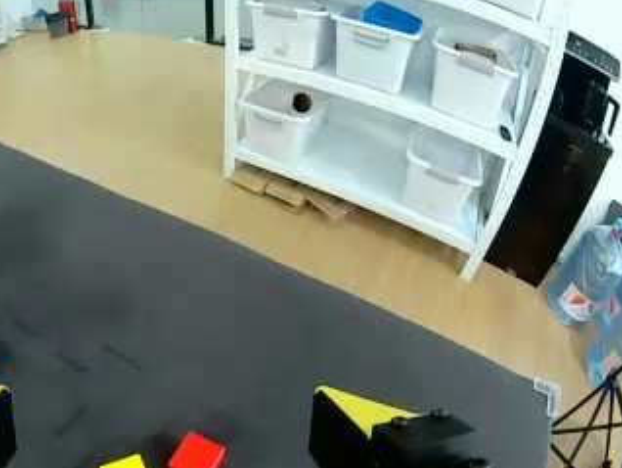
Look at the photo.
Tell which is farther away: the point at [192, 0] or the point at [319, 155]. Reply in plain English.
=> Of the point at [192, 0] and the point at [319, 155], the one with the larger depth is the point at [192, 0].
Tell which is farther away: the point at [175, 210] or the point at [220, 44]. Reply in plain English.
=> Of the point at [175, 210] and the point at [220, 44], the one with the larger depth is the point at [220, 44].
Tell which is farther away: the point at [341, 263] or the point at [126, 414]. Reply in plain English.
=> Of the point at [341, 263] and the point at [126, 414], the one with the larger depth is the point at [341, 263].
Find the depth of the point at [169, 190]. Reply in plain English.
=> From the viewpoint of this photo, the point at [169, 190] is 1.64m away.
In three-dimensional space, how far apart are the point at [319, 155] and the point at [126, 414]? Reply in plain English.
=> The point at [319, 155] and the point at [126, 414] sit about 1.51m from each other.
